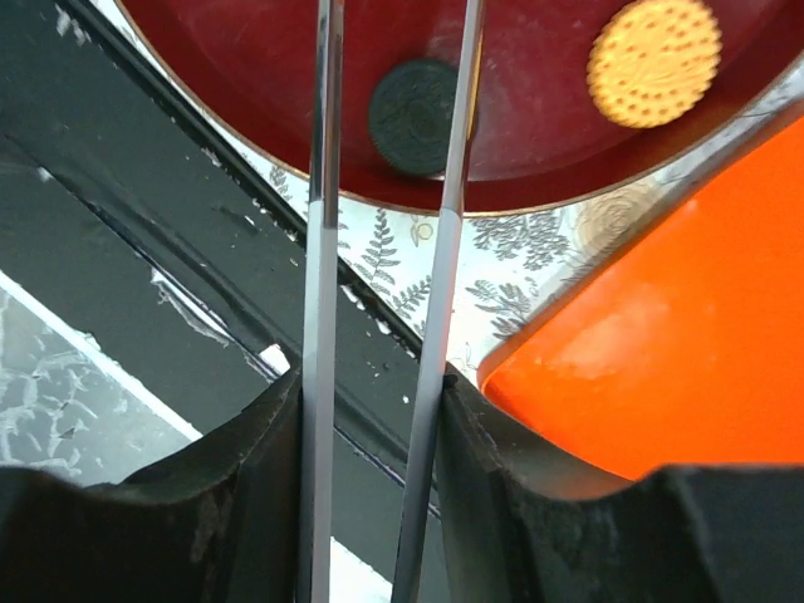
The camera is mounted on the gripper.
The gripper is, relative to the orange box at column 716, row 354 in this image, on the left.
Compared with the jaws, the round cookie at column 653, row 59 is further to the right in the image.
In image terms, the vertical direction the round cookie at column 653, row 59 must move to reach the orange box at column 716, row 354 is down.
